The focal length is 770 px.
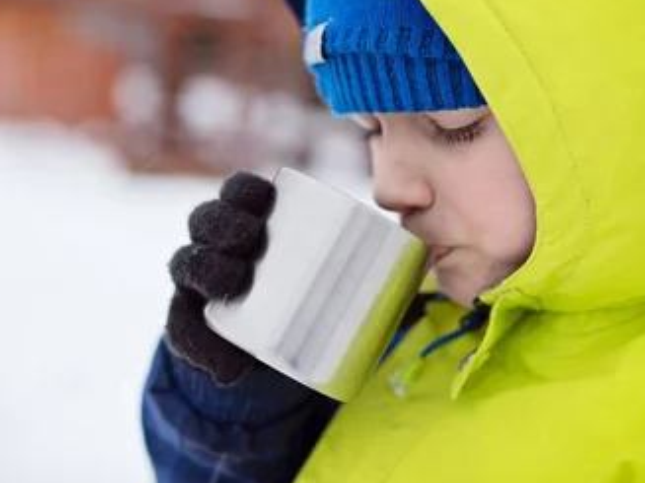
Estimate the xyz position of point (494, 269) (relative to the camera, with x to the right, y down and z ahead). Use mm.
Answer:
(175, 27, 792)

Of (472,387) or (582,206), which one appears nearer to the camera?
(582,206)

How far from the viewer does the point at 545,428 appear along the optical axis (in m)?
0.72

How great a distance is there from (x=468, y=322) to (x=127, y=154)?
522 cm

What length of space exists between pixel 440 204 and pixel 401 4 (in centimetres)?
20

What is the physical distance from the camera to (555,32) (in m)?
0.64

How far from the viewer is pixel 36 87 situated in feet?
23.4

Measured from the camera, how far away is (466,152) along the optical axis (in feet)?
2.47

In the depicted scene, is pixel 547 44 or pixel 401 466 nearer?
pixel 547 44

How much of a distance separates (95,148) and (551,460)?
5.60 m

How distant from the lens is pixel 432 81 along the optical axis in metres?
0.73

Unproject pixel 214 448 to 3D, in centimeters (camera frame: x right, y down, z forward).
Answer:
(-13, 24, 93)

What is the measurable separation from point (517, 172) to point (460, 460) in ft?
0.92

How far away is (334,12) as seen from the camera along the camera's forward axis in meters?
0.78

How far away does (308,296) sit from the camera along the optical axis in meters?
0.73

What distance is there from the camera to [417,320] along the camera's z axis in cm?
102

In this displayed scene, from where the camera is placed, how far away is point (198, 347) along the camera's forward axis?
2.57 ft

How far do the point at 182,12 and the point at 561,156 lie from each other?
233 inches

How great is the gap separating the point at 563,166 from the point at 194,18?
5.93m

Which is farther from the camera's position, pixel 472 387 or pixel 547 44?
pixel 472 387

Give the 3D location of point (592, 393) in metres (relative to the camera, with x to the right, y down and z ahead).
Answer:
(0.24, 0.14, 0.71)
